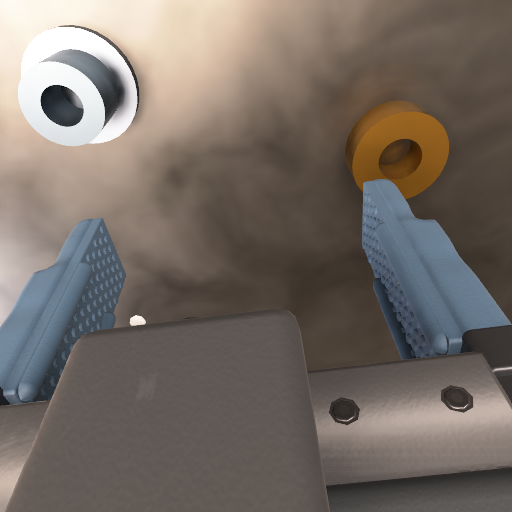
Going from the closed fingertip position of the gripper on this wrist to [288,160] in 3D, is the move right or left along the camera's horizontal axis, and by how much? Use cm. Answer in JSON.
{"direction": "right", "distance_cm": 2.3}

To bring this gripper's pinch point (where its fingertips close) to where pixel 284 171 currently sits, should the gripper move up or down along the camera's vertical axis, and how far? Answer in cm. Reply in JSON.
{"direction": "up", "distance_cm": 3.3}

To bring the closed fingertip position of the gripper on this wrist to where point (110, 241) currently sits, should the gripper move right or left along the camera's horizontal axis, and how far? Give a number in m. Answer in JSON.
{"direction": "left", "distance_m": 0.048}

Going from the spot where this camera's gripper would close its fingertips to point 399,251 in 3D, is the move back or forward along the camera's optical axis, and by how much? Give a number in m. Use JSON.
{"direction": "back", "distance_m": 0.045}

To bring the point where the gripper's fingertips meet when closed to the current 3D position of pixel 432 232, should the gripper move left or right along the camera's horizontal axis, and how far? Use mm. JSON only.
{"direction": "right", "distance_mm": 57}

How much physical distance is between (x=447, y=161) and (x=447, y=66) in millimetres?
47

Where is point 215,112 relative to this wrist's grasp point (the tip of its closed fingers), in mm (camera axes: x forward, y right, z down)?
(34, -11, -57)

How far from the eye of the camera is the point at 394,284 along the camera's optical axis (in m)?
0.124

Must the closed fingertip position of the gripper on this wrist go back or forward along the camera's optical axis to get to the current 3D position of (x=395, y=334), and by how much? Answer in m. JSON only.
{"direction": "back", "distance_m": 0.038}

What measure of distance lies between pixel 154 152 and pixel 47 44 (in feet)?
0.197

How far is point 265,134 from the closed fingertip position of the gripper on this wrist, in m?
0.064

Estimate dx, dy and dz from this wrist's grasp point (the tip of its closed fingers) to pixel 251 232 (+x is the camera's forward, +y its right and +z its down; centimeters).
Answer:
(7.4, 0.5, -0.4)

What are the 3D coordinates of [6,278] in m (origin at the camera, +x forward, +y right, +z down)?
(0.245, -0.148, 0.013)

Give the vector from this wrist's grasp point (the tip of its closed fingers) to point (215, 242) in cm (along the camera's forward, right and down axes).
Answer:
(7.7, -1.6, 0.2)

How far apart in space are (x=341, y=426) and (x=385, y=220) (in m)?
0.076

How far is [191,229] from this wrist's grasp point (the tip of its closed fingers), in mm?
77

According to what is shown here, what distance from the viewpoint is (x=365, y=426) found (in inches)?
2.52

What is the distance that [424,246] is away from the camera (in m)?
0.112

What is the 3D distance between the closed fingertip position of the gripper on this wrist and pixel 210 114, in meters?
0.067

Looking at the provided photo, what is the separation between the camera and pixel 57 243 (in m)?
0.232
